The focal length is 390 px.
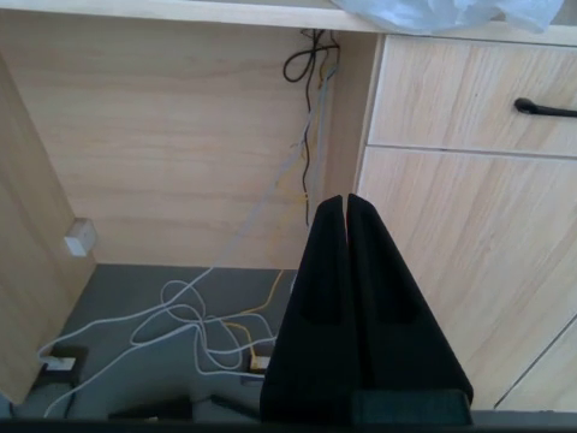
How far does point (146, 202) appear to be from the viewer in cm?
116.0

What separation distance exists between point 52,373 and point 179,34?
905 mm

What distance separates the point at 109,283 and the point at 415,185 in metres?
1.061

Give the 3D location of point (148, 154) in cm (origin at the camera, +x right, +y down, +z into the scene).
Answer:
(-35.2, -15.7, 105.7)

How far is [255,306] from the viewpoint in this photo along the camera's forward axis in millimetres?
1216

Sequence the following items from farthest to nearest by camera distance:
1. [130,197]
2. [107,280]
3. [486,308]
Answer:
[107,280]
[130,197]
[486,308]

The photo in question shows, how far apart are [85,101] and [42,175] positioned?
0.761 ft

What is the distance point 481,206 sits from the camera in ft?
1.738

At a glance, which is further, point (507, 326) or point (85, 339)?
point (85, 339)

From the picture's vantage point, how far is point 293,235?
1223mm

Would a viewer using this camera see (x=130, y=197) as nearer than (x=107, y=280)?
Yes

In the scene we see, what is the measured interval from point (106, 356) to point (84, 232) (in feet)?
1.132

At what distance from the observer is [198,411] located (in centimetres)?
102.6

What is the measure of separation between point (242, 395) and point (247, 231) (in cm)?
45.1

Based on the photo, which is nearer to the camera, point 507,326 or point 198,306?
point 507,326

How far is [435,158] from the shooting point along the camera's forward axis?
48.1 cm

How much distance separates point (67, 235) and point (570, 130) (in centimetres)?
117.8

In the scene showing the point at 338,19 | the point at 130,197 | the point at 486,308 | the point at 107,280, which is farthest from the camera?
the point at 107,280

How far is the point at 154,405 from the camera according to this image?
3.402 ft

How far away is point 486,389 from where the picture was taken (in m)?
0.873

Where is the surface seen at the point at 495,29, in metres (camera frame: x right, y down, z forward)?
(0.203, -0.183, 0.383)

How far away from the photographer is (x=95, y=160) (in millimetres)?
1073

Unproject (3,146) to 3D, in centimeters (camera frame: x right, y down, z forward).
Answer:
(-61.7, -15.3, 93.1)
